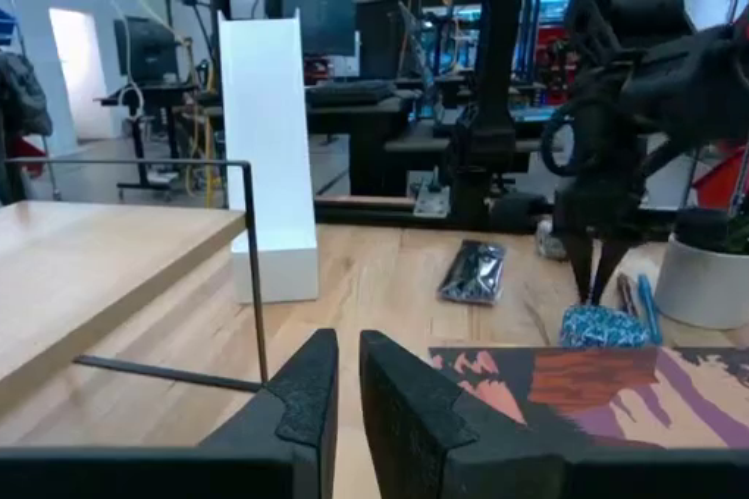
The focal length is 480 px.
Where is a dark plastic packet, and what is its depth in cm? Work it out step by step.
Pixel: (472, 279)
Opposite edges: (449, 269), (500, 275)
Span in pixels = sqrt((500 - 449)**2 + (275 - 269)**2) = 51 px
Real span ~ 5.7 cm
Distance from the camera = focal length * real span / span in pixels = 480 * 5.7 / 51 = 53.6 cm
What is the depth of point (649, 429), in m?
0.260
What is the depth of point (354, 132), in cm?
104.3
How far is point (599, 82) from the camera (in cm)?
37.8
